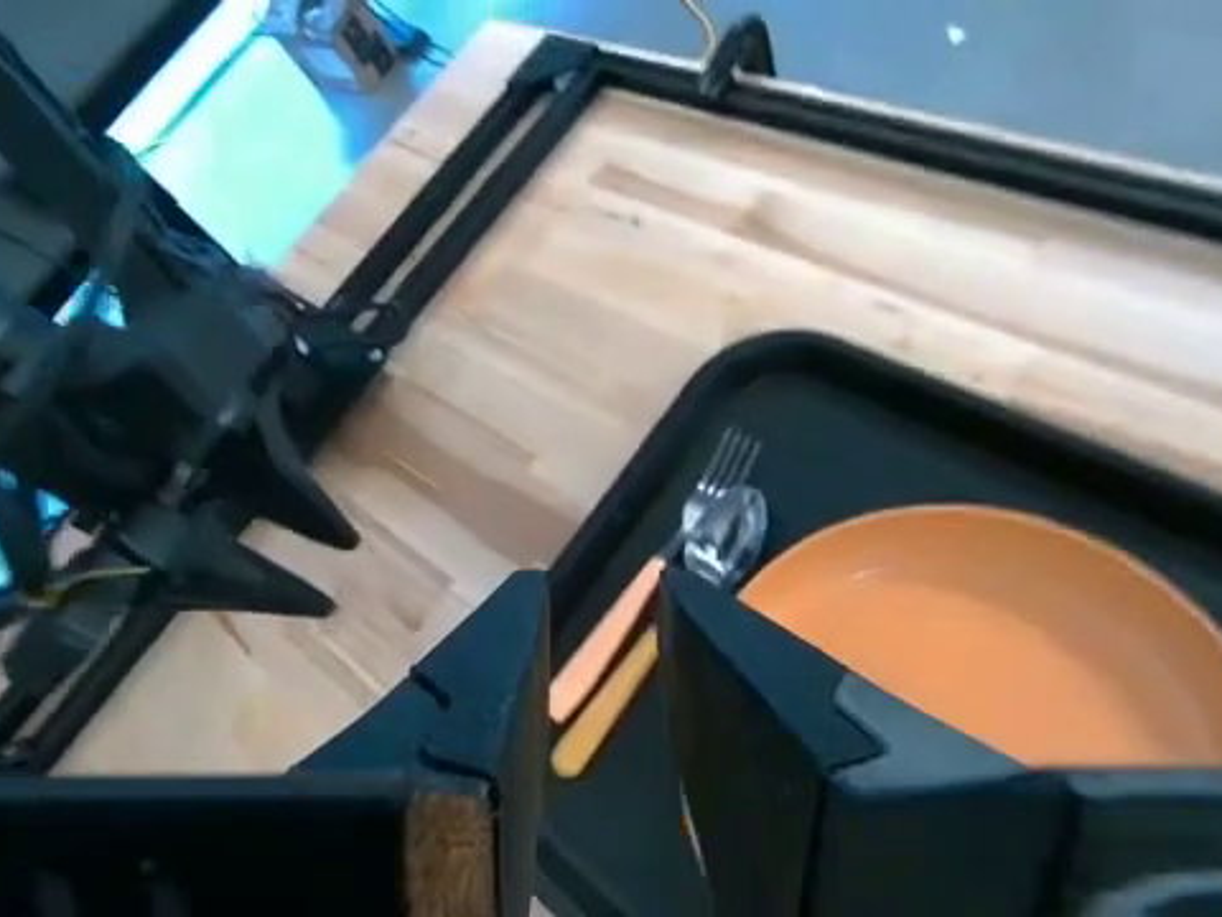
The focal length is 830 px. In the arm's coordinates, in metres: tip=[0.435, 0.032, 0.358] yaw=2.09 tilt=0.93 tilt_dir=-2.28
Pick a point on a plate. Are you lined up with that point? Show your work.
Plate: at (978, 607)
Spot straight below the gripper: (862, 826)
Gap right in the image ≈ 0.074 m
Gap up in the image ≈ 0.101 m
Image right, in the arm's axes = (cos(yaw), sin(yaw)) = (cos(2.09), sin(2.09)) = (-0.496, 0.868)
Image up, in the arm's axes = (-sin(yaw), cos(yaw)) = (-0.868, -0.496)
Move = gap right × image right + gap up × image up = 0.074 × (-0.496, 0.868) + 0.101 × (-0.868, -0.496) = (-0.124, 0.014) m
Target = tip + move = (0.435, 0.032) + (-0.124, 0.014) = (0.311, 0.046) m
Length of the move = √((-0.124)² + 0.014²) = 0.125 m
Lined up (within 0.02 m)? 0.125 ≥ 0.02, so no
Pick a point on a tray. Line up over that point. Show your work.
Tray: at (882, 441)
Spot straight below the gripper: (862, 826)
Gap right in the image ≈ 0.046 m
Gap up in the image ≈ 0.206 m
Image right, in the arm's axes = (cos(yaw), sin(yaw)) = (cos(2.09), sin(2.09)) = (-0.496, 0.868)
Image up, in the arm's axes = (-sin(yaw), cos(yaw)) = (-0.868, -0.496)
Move = gap right × image right + gap up × image up = 0.046 × (-0.496, 0.868) + 0.206 × (-0.868, -0.496) = (-0.202, -0.062) m
Target = tip + move = (0.435, 0.032) + (-0.202, -0.062) = (0.233, -0.030) m
Length of the move = √((-0.202)² + (-0.062)²) = 0.211 m
Lined up before the move (within 0.02 m)? 0.211 ≥ 0.02, so no
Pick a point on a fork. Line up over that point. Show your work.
Fork: at (734, 457)
Spot straight below the gripper: (862, 826)
Gap right in the image ≈ -0.039 m
Gap up in the image ≈ 0.212 m
Image right, in the arm's axes = (cos(yaw), sin(yaw)) = (cos(2.09), sin(2.09)) = (-0.496, 0.868)
Image up, in the arm's axes = (-sin(yaw), cos(yaw)) = (-0.868, -0.496)
Move = gap right × image right + gap up × image up = -0.039 × (-0.496, 0.868) + 0.212 × (-0.868, -0.496) = (-0.165, -0.139) m
Target = tip + move = (0.435, 0.032) + (-0.165, -0.139) = (0.270, -0.107) m
Length of the move = √((-0.165)² + (-0.139)²) = 0.216 m
Lined up before the move (within 0.02 m)? 0.216 ≥ 0.02, so no
